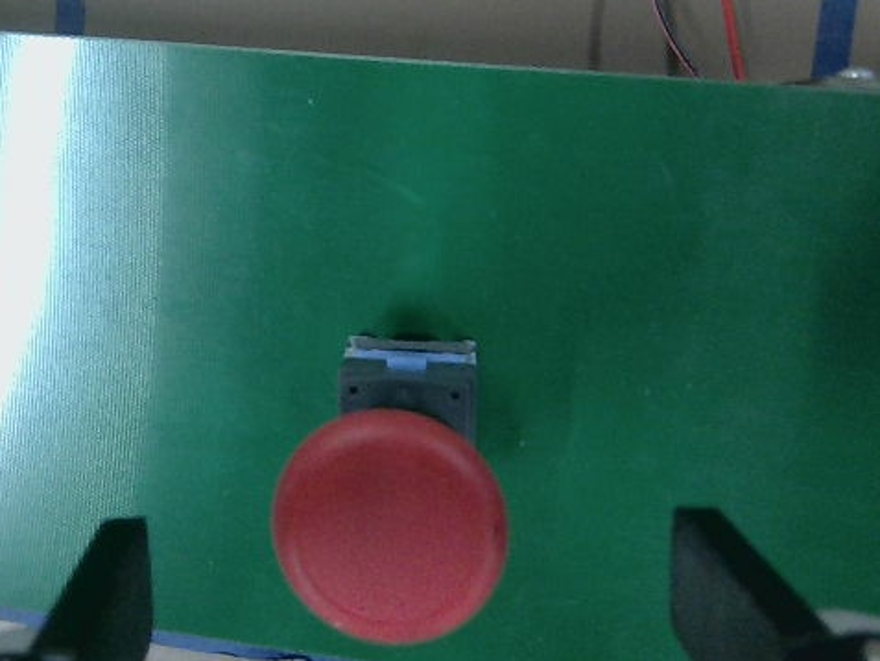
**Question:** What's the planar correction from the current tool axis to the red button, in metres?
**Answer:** 0.003 metres to the left, 0.001 metres up

